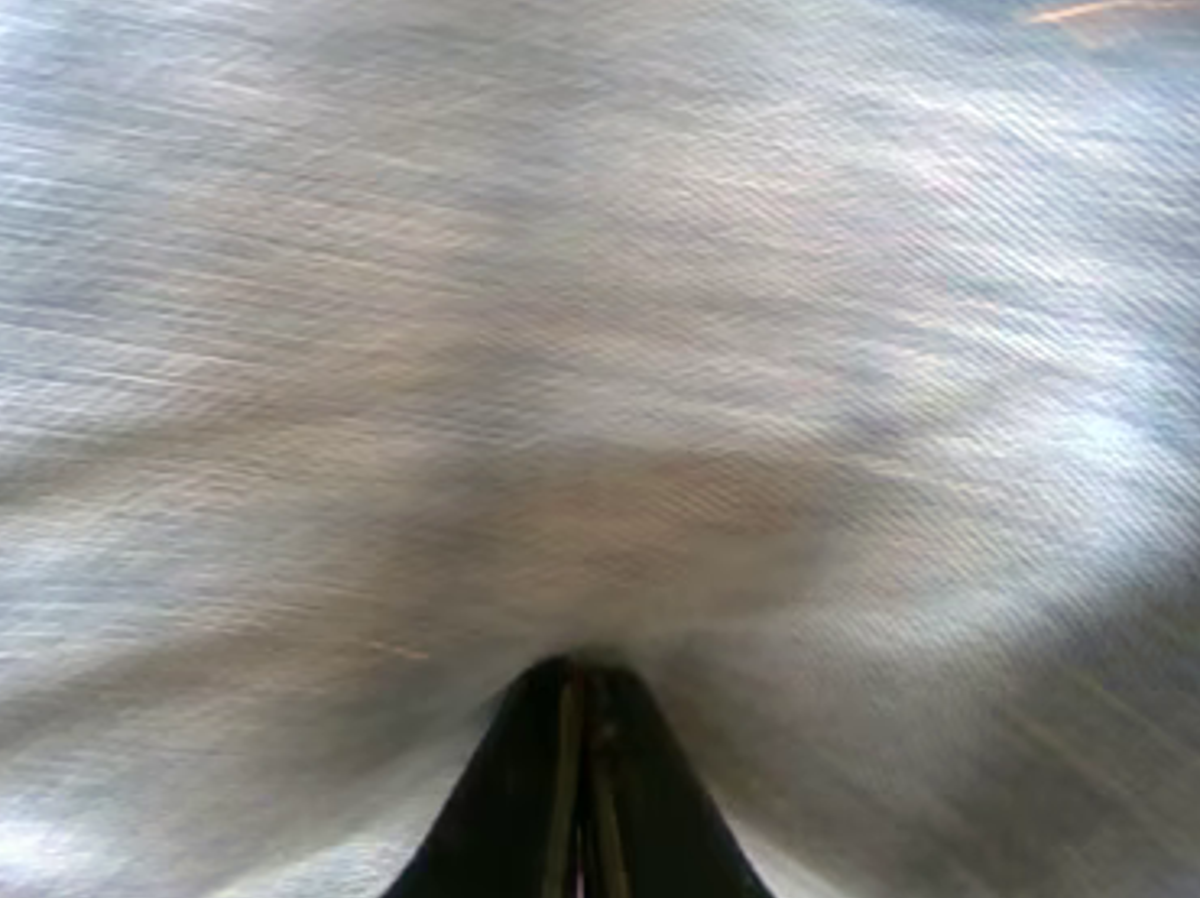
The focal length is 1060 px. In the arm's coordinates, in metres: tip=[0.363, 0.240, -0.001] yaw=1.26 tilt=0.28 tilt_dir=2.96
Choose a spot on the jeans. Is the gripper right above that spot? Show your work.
Jeans: pixel (773, 225)
Where the gripper would land: (579, 676)
Gap right in the image ~ 0.017 m
Gap up in the image ~ 0.043 m
Image right, in the arm's axes = (cos(yaw), sin(yaw)) = (cos(1.26), sin(1.26)) = (0.306, 0.952)
Image up, in the arm's axes = (-sin(yaw), cos(yaw)) = (-0.952, 0.306)
Move = gap right * image right + gap up * image up = 0.017 * (0.306, 0.952) + 0.043 * (-0.952, 0.306) = (-0.036, 0.029) m
New position = tip + move = (0.363, 0.240) + (-0.036, 0.029) = (0.327, 0.269) m
Distance to move = sqrt((-0.036)**2 + 0.029**2) = 0.046 m
Lined up (within 0.02 m)? 0.046 >= 0.02, so no
